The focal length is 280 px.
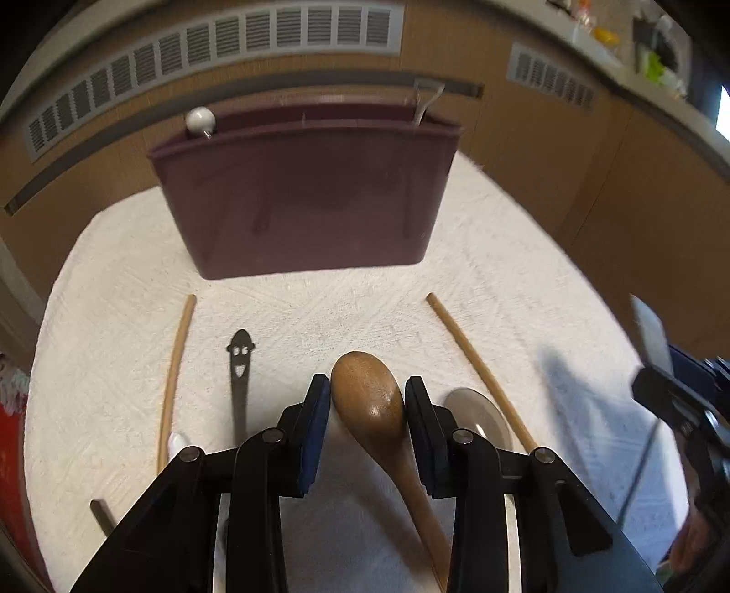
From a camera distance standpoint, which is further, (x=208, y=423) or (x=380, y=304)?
(x=380, y=304)

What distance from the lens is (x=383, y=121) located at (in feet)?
0.58

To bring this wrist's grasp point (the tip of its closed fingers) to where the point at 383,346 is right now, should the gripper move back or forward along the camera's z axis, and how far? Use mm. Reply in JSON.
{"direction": "forward", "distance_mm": 32}

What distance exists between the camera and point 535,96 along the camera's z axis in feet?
1.07

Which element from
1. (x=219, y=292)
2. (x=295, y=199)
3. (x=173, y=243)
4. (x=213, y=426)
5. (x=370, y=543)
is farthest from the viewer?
(x=173, y=243)

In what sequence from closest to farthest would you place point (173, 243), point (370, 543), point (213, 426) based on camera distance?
point (370, 543) → point (213, 426) → point (173, 243)

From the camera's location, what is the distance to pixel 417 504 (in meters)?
0.10

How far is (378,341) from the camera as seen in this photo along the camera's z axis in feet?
0.54

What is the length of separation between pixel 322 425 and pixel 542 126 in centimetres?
61.0

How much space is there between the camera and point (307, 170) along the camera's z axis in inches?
5.29

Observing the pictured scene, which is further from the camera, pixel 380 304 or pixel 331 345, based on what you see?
pixel 380 304

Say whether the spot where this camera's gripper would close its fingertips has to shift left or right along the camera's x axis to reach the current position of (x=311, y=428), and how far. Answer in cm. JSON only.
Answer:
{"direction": "left", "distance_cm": 1.7}

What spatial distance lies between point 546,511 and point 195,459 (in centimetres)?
9.4

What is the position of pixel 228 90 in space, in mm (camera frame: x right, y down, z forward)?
(-175, -278, 243)

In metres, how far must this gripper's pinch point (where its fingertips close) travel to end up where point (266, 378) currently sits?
0.06

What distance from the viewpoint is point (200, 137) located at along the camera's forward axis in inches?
5.79

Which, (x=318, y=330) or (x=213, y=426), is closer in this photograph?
(x=213, y=426)

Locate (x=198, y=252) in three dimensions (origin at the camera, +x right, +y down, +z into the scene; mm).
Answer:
(-116, -39, 167)

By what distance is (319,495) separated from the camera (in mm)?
109

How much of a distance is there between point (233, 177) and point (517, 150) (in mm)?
523

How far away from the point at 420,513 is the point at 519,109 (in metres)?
0.57

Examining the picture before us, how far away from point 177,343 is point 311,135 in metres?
0.15

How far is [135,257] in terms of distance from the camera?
0.20 meters

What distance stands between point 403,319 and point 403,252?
2.00 inches

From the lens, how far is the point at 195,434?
119mm

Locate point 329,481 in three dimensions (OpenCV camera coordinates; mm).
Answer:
(-17, 82, 114)

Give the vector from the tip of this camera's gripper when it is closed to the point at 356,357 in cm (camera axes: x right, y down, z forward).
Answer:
(-0.5, -1.1, 0.5)
